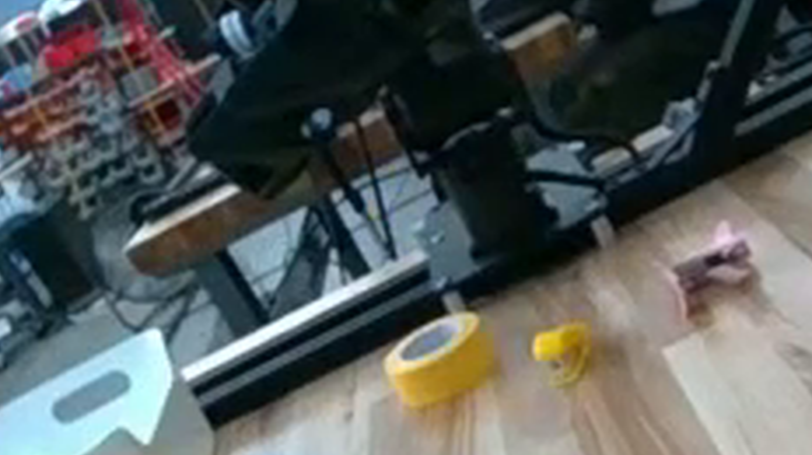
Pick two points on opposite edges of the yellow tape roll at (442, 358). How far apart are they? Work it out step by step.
Actual size ≈ 5.9 cm
Edge pixels: (394, 383), (488, 336)
Size in pixels = √((488 − 394)² + (383 − 336)²) = 105 px
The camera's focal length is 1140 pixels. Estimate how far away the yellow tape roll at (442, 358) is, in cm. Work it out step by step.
Distance from the camera = focal length × actual size / size in pixels = 1140 × 5.9 / 105 = 64.1 cm
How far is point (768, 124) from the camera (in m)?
0.74
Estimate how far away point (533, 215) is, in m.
0.75
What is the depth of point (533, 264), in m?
0.75
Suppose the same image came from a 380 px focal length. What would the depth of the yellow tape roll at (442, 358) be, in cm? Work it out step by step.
Distance from the camera = focal length × actual size / size in pixels = 380 × 5.9 / 105 = 21.4 cm
